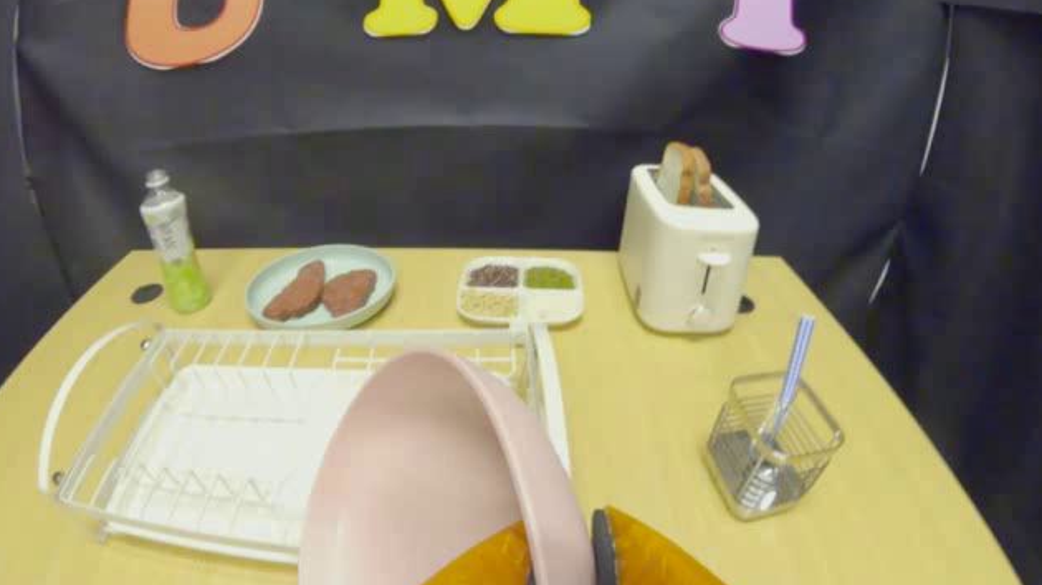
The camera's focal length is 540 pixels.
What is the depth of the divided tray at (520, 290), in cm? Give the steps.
Real size ≈ 16.0 cm
Edge pixels: (457, 291), (583, 291)
Apparent size = 583 - 457 = 126 px
Distance from the camera = focal length × real size / apparent size = 540 × 16.0 / 126 = 68.6 cm
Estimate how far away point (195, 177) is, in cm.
71.9
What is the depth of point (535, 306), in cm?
64.9
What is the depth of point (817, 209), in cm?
92.8
